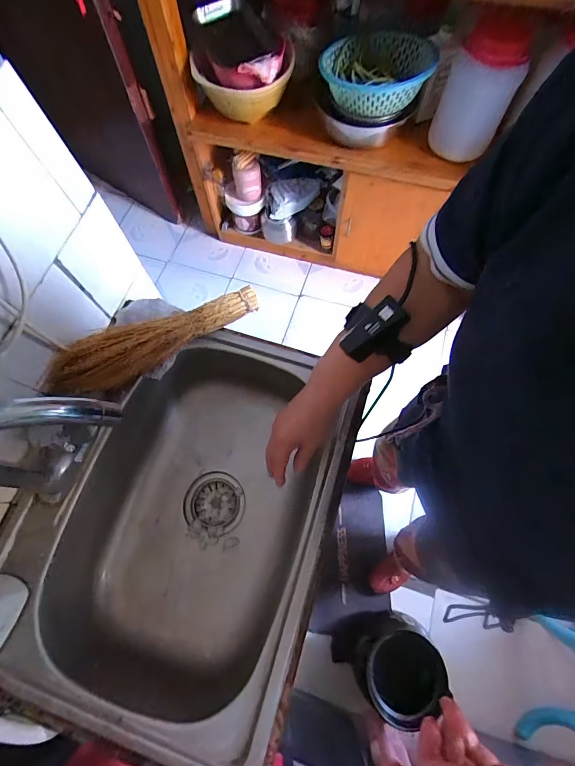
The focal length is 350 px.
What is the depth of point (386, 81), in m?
0.866
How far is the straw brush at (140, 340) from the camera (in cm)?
52.1
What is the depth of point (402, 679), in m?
0.819
